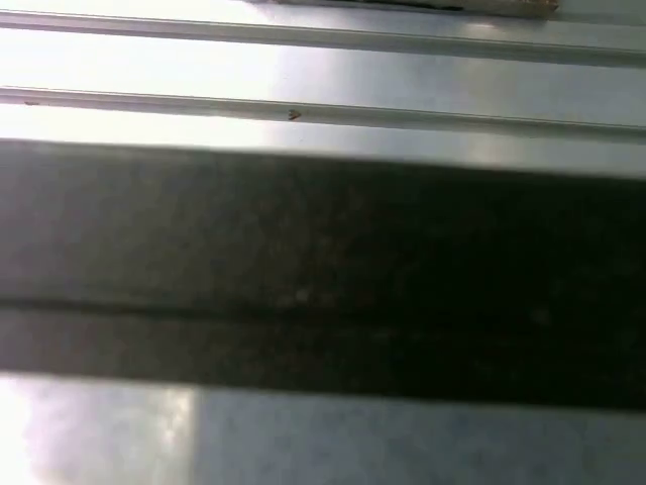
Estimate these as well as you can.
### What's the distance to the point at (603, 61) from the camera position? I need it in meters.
About 0.204m

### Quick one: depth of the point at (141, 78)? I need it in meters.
About 0.202m

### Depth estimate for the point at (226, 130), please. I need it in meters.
About 0.202m

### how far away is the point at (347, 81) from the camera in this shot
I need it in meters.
About 0.203m

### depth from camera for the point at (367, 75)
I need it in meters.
About 0.203m

